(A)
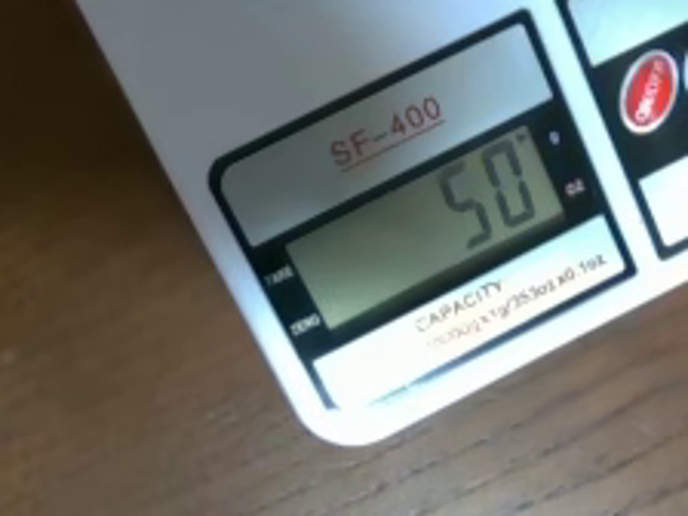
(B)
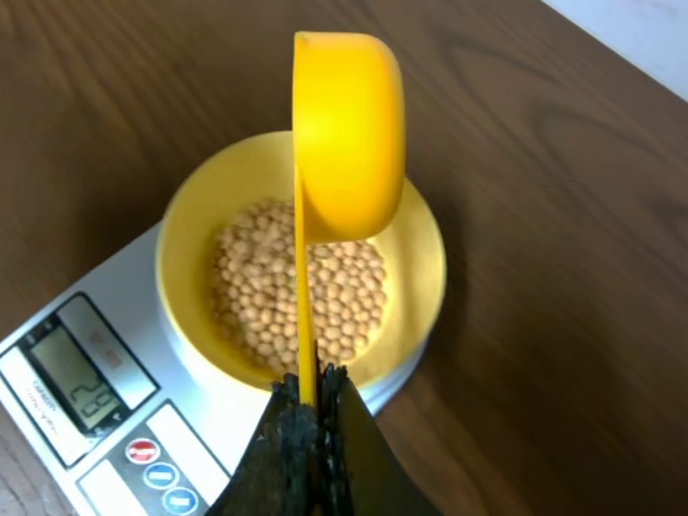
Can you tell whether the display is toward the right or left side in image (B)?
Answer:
left
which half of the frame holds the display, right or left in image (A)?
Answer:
right
